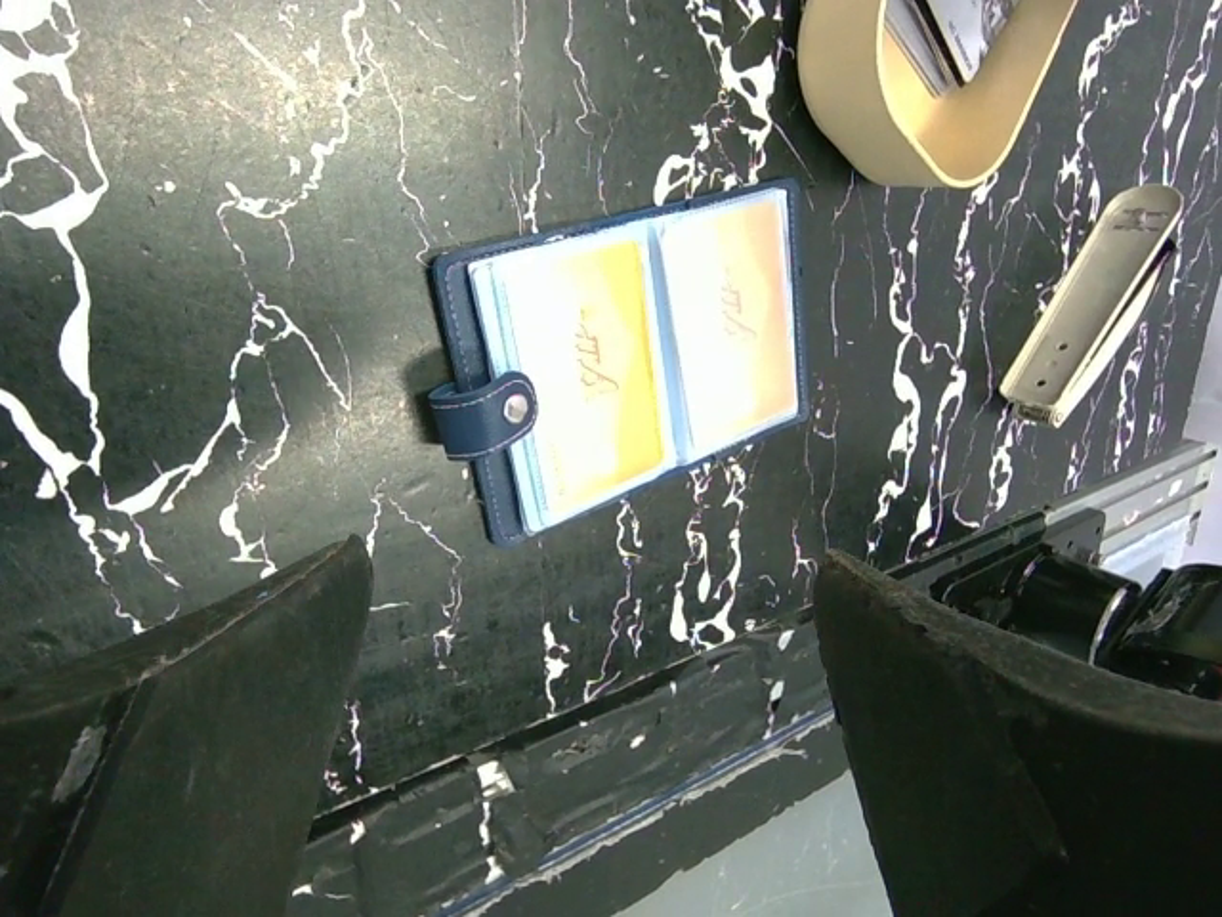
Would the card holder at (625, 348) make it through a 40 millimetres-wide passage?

no

